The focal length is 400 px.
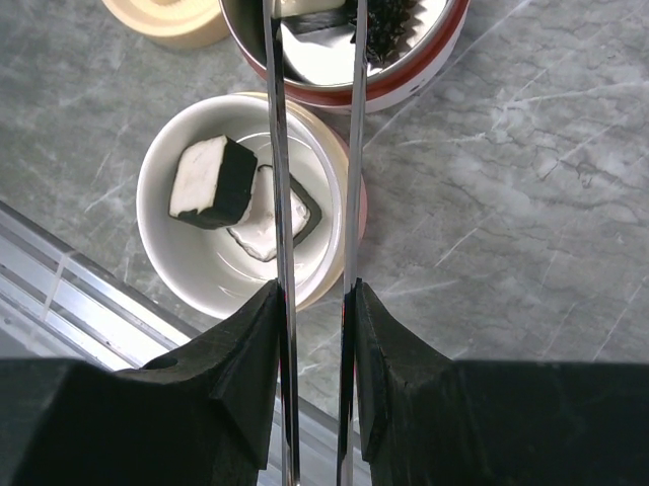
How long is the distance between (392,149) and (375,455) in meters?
0.182

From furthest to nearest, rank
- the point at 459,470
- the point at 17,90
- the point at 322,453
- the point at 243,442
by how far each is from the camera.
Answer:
1. the point at 17,90
2. the point at 322,453
3. the point at 243,442
4. the point at 459,470

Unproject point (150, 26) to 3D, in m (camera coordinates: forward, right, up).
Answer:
(0.231, -0.106, 0.125)

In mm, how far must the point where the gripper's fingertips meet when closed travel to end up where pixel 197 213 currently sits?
74

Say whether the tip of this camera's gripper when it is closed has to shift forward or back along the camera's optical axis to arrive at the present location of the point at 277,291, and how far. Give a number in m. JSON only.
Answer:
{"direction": "back", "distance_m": 0.019}

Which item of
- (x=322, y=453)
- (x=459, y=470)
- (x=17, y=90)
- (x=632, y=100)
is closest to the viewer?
(x=459, y=470)

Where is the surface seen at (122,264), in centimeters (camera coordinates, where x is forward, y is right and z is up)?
(28.2, -14.9, -1.7)

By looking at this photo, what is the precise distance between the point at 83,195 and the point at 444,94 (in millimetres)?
252

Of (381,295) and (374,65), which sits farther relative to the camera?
(381,295)

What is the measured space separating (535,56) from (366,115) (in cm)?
9.0

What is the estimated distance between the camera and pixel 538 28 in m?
0.198

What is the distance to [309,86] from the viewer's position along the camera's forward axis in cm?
17.7

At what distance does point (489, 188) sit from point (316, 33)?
12.5 centimetres

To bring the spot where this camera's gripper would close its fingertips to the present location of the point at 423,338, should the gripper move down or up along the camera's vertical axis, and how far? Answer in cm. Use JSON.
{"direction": "down", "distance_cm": 3.9}

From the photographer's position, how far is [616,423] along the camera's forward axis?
31 mm

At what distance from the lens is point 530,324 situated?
21.8 cm

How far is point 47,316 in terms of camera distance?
0.998 ft

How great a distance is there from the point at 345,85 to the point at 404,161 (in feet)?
0.211

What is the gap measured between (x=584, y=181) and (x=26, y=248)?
37.7 cm

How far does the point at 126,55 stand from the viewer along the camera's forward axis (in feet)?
0.849

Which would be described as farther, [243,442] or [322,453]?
[322,453]

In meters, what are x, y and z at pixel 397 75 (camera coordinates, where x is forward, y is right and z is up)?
(0.173, 0.028, 0.072)

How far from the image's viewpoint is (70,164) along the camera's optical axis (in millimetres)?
282

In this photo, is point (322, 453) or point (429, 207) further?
point (322, 453)

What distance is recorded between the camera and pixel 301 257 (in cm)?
22.4

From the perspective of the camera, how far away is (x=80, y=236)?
0.945 ft

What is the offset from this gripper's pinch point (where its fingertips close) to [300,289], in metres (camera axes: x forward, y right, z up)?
(0.047, -0.010, -0.005)
